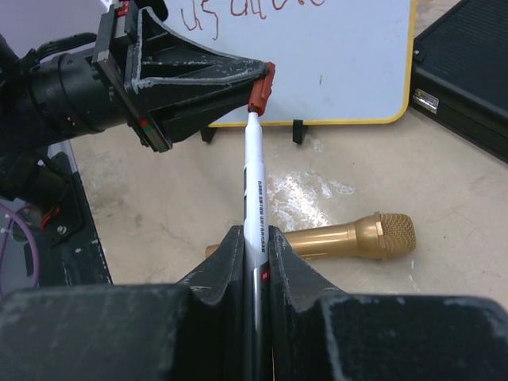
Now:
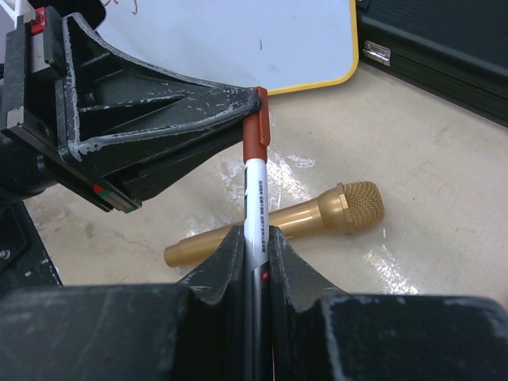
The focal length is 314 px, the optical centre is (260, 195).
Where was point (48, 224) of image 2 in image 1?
[101, 209]
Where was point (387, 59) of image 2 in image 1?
[435, 107]
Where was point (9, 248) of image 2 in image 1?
[66, 225]
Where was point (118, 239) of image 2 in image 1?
[163, 232]
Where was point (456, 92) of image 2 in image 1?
[497, 145]
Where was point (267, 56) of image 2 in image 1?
[324, 90]
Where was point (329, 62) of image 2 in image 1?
[381, 103]
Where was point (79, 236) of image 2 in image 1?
[128, 225]
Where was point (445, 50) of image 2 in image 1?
[491, 107]
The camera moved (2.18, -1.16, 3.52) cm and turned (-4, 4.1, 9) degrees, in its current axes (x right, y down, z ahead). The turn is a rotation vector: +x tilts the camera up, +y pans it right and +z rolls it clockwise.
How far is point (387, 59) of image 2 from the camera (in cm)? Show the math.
Match in image 1: (435, 107)
Lens distortion: small
Without the rotation = (435, 107) rotated by (4, -4.1, -9) degrees = (393, 62)
Parallax in x = 393 - 387 = 6 px, too small to triangulate
Depth by eye: about 32.9 cm
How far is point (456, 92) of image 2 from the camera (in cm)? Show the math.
Match in image 1: (497, 145)
Lens distortion: small
Without the rotation = (497, 145) rotated by (4, -4.1, -9) degrees = (455, 91)
Parallax in x = 455 - 456 = -1 px, too small to triangulate
Depth by eye: about 30.4 cm
